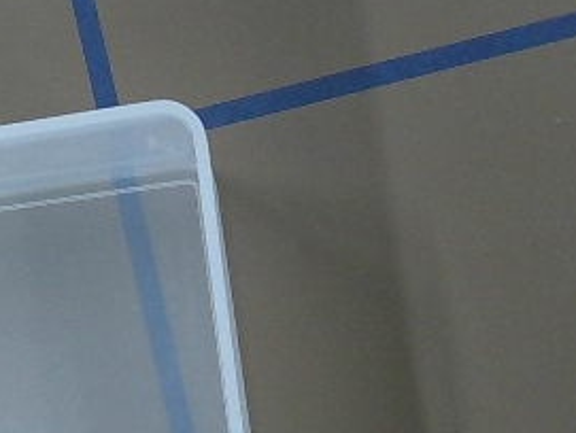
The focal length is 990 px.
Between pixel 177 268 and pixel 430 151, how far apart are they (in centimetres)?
11.6

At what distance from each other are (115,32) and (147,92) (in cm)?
2.9

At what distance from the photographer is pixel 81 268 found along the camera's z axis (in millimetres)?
417

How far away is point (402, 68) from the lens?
417mm

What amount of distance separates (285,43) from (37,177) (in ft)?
0.39

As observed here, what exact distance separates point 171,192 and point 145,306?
0.05m

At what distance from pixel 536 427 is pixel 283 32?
0.635ft

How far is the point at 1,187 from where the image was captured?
0.41 metres

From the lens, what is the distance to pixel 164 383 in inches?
16.26

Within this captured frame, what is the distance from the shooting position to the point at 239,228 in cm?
41.6

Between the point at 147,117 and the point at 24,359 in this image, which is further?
the point at 24,359

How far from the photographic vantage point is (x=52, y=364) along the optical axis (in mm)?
415

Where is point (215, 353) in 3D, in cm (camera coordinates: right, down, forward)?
(-3.0, 5.7, 41.2)

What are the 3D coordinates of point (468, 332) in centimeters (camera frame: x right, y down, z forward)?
(7.4, 4.8, 41.0)

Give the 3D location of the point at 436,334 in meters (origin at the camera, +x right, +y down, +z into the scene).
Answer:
(0.061, 0.049, 0.411)

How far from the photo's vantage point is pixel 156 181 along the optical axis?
0.41 m

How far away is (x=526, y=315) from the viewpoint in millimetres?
410

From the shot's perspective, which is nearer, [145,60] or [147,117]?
[147,117]

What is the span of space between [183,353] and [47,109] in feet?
0.40

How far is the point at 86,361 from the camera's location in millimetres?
414
